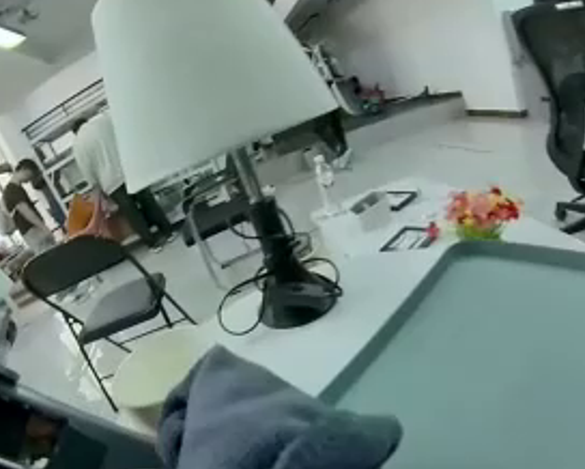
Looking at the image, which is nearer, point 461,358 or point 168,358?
point 168,358

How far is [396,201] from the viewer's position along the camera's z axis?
1.208 metres

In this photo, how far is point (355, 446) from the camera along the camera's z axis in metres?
0.087

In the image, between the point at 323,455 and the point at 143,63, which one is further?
the point at 143,63

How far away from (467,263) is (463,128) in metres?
4.478

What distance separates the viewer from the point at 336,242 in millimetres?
1123

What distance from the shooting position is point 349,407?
0.233 m

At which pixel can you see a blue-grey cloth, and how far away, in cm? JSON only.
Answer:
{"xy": [252, 433], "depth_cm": 7.8}

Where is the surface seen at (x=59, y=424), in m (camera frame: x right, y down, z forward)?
(-0.089, 0.073, 0.090)

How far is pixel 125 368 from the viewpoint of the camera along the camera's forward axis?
0.670 ft

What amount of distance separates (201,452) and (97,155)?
12.187 feet

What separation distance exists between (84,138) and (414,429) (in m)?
3.782

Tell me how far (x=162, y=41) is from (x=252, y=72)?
7.0 cm

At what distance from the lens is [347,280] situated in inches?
16.08

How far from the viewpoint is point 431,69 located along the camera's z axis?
4757 mm

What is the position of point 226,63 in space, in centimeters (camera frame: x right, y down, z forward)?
(-4.1, -12.4, 22.9)

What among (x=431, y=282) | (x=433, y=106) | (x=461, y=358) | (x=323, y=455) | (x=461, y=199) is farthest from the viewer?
(x=433, y=106)

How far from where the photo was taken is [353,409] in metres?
0.231
